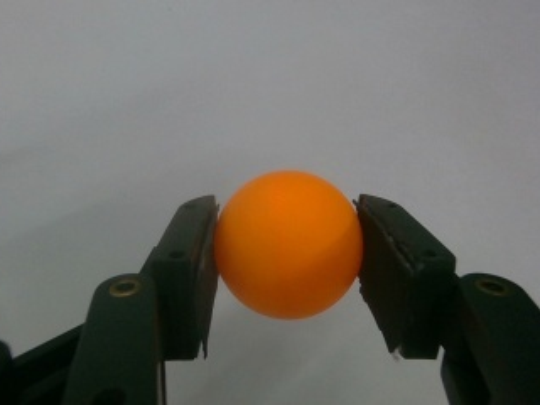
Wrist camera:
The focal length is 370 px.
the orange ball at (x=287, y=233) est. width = 3 cm.
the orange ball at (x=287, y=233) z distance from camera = 7 cm.
